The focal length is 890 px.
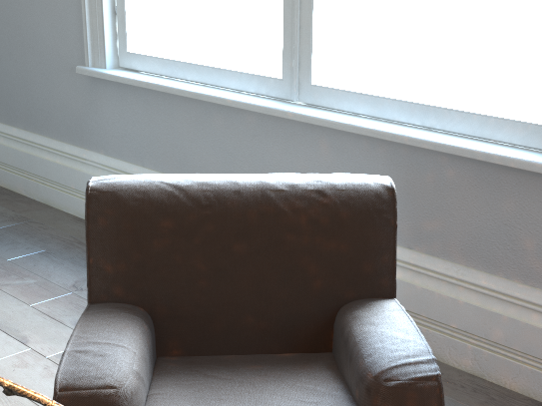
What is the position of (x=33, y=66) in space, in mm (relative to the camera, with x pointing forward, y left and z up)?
(4648, 1216, 698)

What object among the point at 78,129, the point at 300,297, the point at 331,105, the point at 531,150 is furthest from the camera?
the point at 78,129

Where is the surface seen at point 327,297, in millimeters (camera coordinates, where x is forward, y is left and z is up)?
(2263, -146, -244)

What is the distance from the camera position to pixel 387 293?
2.29m

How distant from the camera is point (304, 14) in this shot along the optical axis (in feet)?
10.8

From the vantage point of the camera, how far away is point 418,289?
303 cm

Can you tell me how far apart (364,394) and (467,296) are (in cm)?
117

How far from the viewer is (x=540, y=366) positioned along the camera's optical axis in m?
2.74

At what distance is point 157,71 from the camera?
3978mm

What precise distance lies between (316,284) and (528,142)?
0.91m

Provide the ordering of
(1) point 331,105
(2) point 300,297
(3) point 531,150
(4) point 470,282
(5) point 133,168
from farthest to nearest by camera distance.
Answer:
(5) point 133,168
(1) point 331,105
(4) point 470,282
(3) point 531,150
(2) point 300,297

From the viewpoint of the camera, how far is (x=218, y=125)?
3.69 metres

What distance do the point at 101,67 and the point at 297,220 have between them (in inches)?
88.1

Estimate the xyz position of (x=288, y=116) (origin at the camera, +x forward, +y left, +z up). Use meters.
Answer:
(3.29, -0.07, 0.32)

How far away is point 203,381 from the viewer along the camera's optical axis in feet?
6.77

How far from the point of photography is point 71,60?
4.38m

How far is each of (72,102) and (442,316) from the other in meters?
2.32

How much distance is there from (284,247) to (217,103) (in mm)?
1451

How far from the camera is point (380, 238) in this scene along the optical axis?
2258mm

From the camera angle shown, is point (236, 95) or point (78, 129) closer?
point (236, 95)

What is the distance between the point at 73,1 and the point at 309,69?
1.50 meters

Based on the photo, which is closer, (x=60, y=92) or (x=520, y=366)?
(x=520, y=366)
